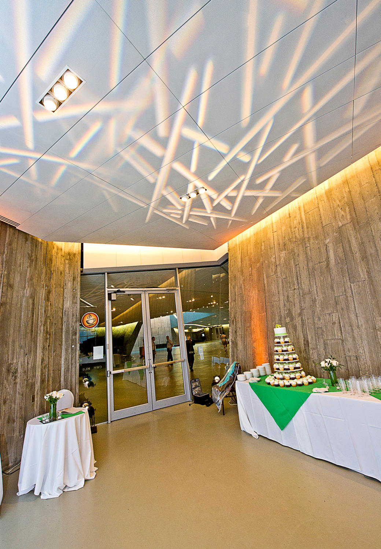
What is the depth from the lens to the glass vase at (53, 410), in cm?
327.9
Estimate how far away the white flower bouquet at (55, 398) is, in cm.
335.2
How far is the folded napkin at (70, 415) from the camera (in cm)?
344.9
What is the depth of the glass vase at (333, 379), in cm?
328.6
